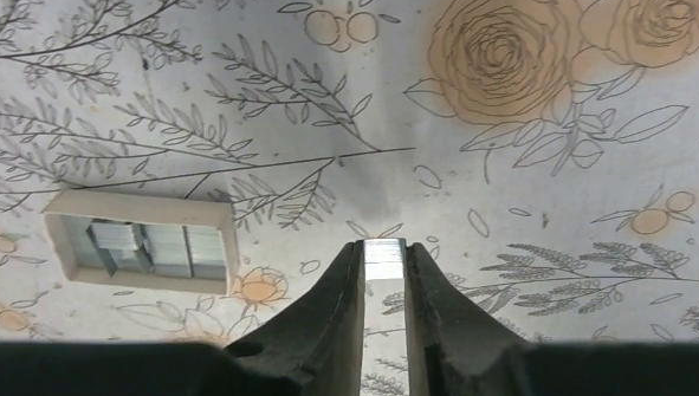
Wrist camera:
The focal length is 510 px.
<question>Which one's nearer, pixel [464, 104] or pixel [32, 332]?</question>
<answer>Pixel [464, 104].</answer>
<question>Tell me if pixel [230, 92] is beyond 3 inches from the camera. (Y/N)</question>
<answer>Y.</answer>
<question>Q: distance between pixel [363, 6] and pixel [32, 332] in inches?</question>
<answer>7 inches.</answer>
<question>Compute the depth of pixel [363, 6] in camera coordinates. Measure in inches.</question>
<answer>5 inches.</answer>
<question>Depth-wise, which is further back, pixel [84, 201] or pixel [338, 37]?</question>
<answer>Pixel [84, 201].</answer>
